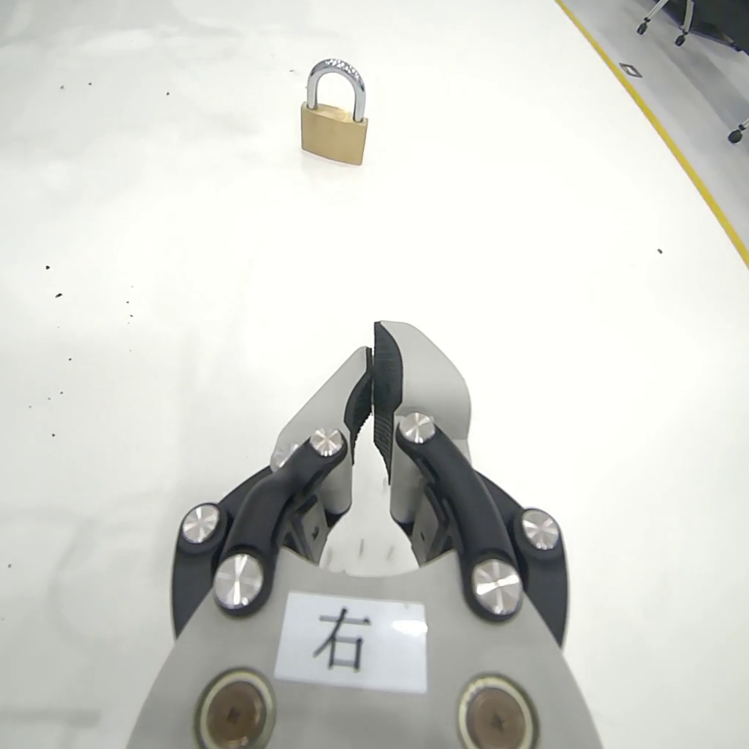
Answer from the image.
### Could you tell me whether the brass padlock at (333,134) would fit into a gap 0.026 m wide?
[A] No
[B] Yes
[A] No

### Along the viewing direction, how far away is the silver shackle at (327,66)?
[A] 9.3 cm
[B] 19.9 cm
[B] 19.9 cm

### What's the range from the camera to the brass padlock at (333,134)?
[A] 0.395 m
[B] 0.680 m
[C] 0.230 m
[C] 0.230 m

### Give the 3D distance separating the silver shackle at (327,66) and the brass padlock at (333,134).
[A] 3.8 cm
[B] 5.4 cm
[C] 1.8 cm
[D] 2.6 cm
[A] 3.8 cm

